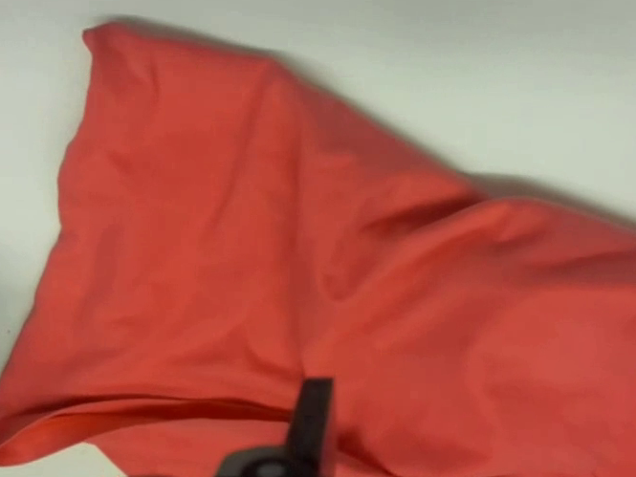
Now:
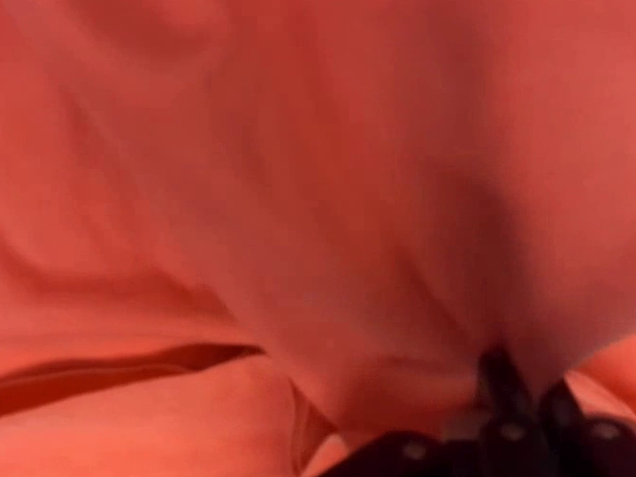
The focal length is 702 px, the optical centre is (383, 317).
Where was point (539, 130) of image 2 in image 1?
[499, 374]
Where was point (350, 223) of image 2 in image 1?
[413, 385]
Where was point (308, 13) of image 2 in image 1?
[423, 303]
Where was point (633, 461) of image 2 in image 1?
on the gripper
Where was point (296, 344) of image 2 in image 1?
[371, 428]
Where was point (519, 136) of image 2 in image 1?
[491, 374]
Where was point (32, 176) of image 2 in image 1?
[275, 317]
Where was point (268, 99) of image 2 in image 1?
[396, 328]
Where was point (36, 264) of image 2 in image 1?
[257, 353]
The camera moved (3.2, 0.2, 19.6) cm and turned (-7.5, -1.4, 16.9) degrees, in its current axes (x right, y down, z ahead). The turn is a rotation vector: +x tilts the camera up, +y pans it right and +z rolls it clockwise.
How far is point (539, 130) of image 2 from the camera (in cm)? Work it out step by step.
Match in image 1: (499, 374)
Lens distortion: small
Corrected for the turn = (499, 374) rotated by (7.5, 1.4, -16.9) degrees = (515, 244)
Shift in y = 244 - 130 = 114 px
Pixels from centre = 244 - 317 = -73 px
Depth = (focal length * move down - pixels from centre * move ahead) / shift = (702 * 0.2 - (-73) * 19.6) / 114 = (140.4 - (-1430.8)) / 114 = 1571.2 / 114 = 13.8 cm
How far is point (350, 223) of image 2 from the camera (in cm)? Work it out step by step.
Match in image 1: (413, 385)
Lens distortion: small
Corrected for the turn = (413, 385) rotated by (7.5, 1.4, -16.9) degrees = (435, 280)
Shift in x = 435 - 350 = 85 px
Pixels from centre = 435 - 383 = 52 px
Depth = (focal length * move right - pixels from centre * move ahead) / shift = (702 * 3.2 - 52 * 19.6) / 85 = (2246.4 - 1019.2) / 85 = 1227.2 / 85 = 14.4 cm
